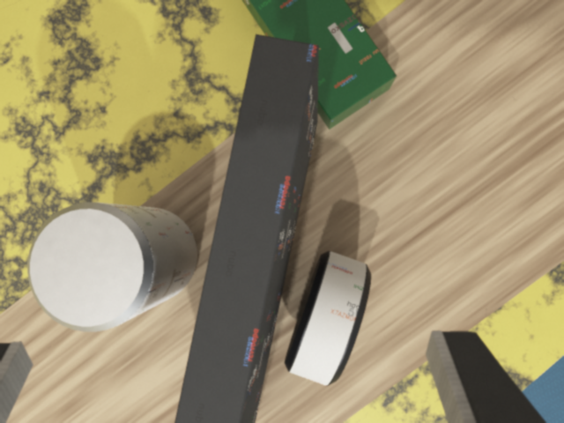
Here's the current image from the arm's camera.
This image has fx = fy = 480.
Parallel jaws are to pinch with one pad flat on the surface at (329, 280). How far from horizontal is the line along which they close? About 50°
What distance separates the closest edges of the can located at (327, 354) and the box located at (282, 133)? About 1.3 cm
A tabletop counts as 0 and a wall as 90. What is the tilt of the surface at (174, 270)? About 90°
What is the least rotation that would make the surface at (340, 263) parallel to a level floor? About 65°
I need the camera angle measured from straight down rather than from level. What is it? About 4°
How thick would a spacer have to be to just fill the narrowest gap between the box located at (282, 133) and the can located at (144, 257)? About 4.1 cm
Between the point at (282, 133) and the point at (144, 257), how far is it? About 11.4 cm
